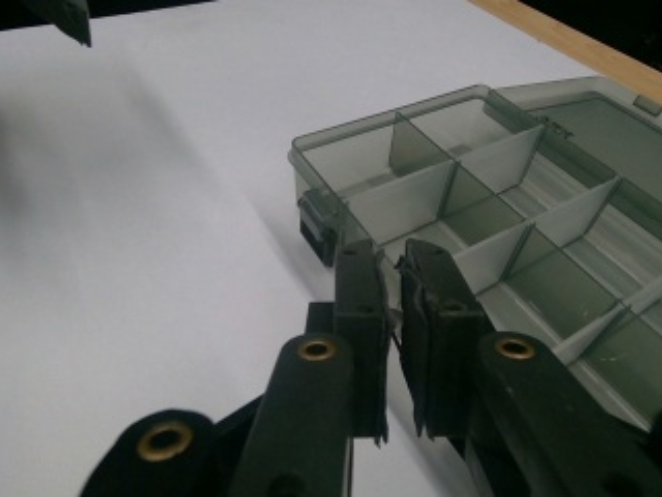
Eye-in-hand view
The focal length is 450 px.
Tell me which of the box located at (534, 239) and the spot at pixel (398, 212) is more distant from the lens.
the spot at pixel (398, 212)
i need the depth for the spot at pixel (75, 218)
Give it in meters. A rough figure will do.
around 0.24 m
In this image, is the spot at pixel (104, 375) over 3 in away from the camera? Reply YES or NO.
YES
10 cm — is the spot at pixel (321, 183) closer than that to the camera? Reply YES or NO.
NO
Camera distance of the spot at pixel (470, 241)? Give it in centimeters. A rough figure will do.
around 22 cm
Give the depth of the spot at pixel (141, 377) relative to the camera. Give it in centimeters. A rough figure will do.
around 18 cm
